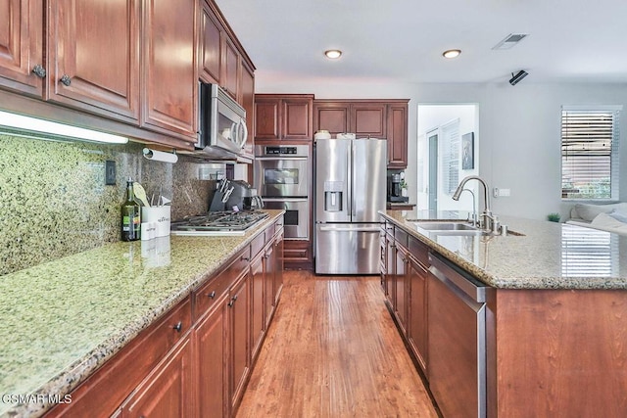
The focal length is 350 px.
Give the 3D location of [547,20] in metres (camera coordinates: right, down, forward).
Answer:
(2.09, -1.69, 3.16)

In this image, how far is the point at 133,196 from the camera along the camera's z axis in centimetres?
177

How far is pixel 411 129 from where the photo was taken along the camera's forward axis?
5109mm

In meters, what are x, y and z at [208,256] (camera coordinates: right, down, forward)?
(-0.40, 0.18, 1.33)

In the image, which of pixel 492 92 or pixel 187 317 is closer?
pixel 187 317

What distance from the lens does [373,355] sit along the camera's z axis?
2385 millimetres

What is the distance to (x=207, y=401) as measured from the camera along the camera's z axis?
1204 mm

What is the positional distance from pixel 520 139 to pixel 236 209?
4308 mm

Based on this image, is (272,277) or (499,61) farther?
(499,61)

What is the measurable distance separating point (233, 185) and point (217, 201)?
0.26m

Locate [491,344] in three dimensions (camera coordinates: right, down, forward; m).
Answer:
(0.57, 0.43, 1.13)

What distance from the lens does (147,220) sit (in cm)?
177

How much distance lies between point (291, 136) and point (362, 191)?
1.19 meters

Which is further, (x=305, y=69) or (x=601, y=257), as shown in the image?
(x=305, y=69)

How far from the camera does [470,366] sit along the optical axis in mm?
1231

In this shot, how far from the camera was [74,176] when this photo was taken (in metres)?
1.41

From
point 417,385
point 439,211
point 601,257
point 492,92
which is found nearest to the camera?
point 601,257

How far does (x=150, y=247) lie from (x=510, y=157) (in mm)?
5164

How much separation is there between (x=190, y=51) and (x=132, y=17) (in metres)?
0.57

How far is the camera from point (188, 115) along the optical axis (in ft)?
5.91

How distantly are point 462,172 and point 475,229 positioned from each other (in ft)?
11.7

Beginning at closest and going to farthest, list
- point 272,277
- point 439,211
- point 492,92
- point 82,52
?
point 82,52
point 272,277
point 439,211
point 492,92

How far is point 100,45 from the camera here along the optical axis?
1.10 meters
